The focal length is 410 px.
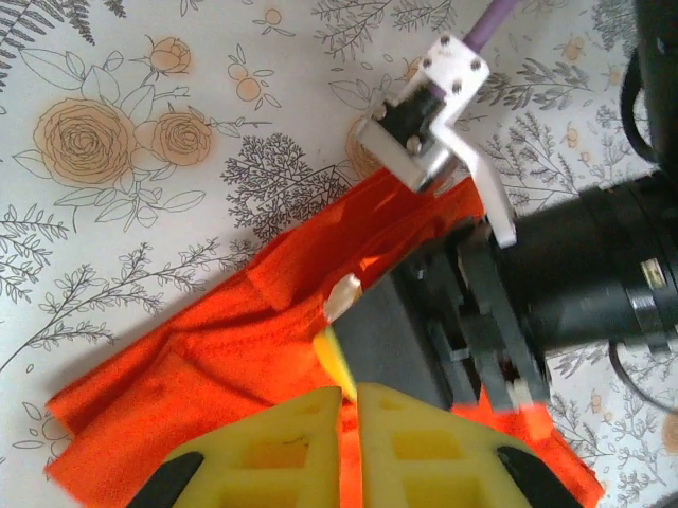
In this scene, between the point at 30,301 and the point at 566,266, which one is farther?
the point at 30,301

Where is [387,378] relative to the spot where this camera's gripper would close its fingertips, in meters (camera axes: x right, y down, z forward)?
(0.016, 0.014, 0.069)

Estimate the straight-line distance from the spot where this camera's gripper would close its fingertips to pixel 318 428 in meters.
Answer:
0.024

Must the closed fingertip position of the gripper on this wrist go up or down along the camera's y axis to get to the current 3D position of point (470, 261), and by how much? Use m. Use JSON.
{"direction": "up", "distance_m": 0.032}

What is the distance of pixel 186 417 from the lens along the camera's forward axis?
0.185 m

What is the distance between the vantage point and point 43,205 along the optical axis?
181mm

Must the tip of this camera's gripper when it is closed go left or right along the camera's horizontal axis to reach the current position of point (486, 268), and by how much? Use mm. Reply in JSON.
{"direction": "right", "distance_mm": 43}

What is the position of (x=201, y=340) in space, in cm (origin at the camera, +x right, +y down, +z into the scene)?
(-6.5, 4.0, 19.1)

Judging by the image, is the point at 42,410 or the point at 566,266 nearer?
the point at 566,266

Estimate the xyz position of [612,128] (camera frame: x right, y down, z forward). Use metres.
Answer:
(0.209, -0.098, 0.316)

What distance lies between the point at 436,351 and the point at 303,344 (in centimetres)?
7.5

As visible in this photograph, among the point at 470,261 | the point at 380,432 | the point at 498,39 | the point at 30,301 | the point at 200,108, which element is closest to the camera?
the point at 380,432

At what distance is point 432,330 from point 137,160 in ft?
0.510

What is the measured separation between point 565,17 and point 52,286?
0.364 m

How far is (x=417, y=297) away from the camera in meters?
0.158

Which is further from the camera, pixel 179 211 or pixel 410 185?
pixel 179 211

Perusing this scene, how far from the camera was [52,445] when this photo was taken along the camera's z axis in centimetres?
18.3

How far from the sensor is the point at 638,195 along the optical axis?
136 mm

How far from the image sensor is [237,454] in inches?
2.52

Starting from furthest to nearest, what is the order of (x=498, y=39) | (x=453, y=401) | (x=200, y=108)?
(x=498, y=39)
(x=200, y=108)
(x=453, y=401)

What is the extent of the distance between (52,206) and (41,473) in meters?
0.119

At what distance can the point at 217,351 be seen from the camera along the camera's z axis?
194 mm

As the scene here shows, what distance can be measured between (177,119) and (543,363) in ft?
0.636

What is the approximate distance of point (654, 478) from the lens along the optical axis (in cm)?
34.1

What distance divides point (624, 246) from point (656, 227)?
0.010 m

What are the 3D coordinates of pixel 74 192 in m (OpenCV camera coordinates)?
(-0.121, -0.028, 0.185)

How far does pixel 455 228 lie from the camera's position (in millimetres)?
168
